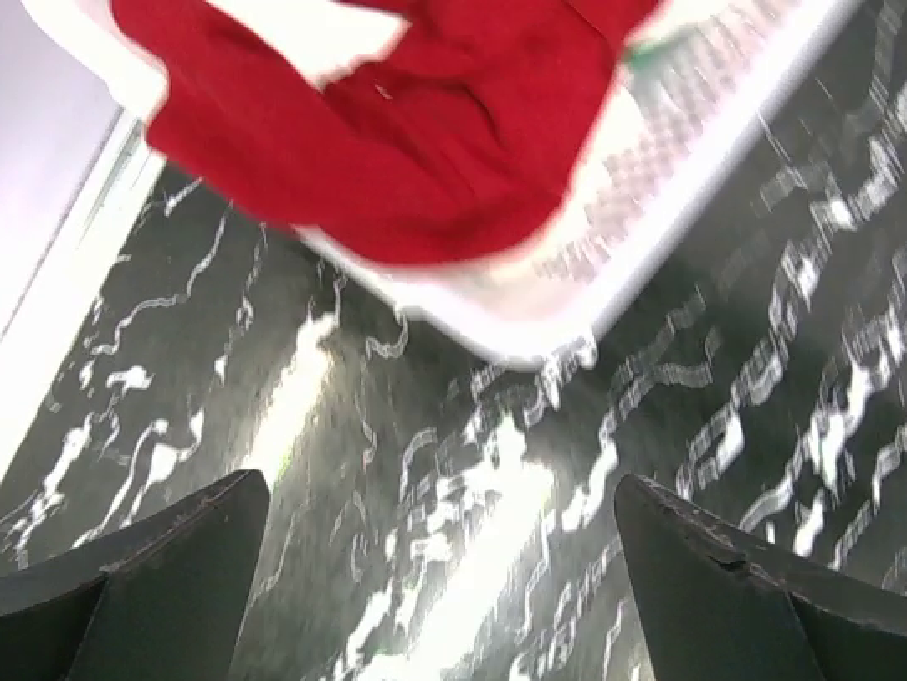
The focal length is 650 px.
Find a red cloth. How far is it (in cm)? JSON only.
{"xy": [434, 158], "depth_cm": 25.5}
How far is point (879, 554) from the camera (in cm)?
37.9
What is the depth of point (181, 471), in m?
0.36
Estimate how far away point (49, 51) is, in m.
0.29
